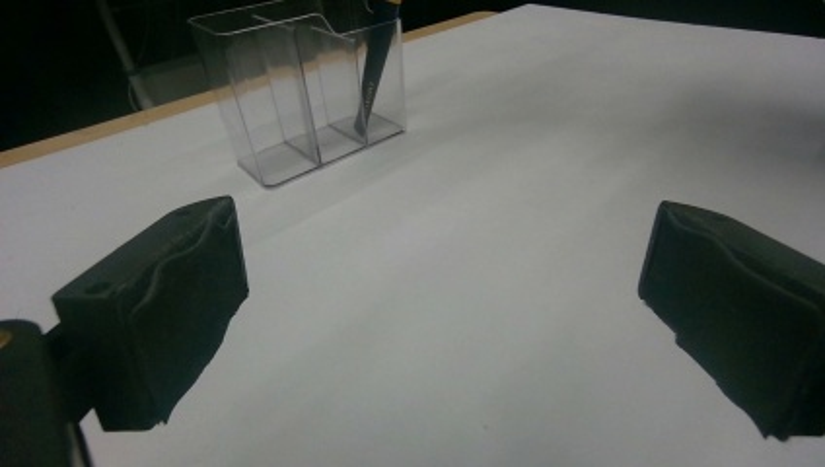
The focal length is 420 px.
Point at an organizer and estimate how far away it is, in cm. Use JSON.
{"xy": [283, 49], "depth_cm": 25.1}
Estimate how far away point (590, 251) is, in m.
0.229
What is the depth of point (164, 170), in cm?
32.6
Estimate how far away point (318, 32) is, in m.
0.260
